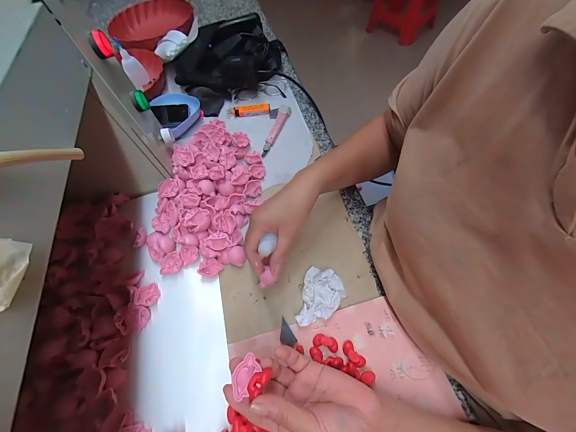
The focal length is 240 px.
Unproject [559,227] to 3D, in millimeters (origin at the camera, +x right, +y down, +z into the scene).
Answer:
(170, 7, 153)

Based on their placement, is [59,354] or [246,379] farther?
[59,354]

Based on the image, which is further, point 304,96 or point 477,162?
point 304,96

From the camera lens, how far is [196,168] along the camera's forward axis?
416mm

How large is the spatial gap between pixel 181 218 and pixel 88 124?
0.184m

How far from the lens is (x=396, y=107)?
32.2cm

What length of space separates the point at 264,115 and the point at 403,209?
39.2 cm

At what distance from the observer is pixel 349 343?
30.6cm

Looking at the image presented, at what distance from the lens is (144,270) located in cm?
37.3

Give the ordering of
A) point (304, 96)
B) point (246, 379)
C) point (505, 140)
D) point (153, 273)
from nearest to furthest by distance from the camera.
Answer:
point (505, 140) → point (246, 379) → point (153, 273) → point (304, 96)

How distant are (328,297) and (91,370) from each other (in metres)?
0.298

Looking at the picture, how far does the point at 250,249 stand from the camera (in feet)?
1.030

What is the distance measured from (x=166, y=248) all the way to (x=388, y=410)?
33.7 cm

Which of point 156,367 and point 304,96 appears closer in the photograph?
point 156,367

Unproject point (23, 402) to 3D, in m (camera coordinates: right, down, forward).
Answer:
(-0.311, 0.220, 0.287)

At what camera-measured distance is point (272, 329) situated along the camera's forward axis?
1.084 feet

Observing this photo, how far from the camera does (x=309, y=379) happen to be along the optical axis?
10.07 inches

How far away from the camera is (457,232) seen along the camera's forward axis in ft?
0.690

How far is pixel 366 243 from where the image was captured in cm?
37.8

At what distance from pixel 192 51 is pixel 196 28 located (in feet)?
0.217

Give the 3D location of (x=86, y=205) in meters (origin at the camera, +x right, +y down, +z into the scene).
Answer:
(-0.327, -0.017, 0.398)

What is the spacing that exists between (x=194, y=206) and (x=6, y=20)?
0.261 meters

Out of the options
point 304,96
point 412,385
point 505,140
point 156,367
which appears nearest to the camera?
point 505,140
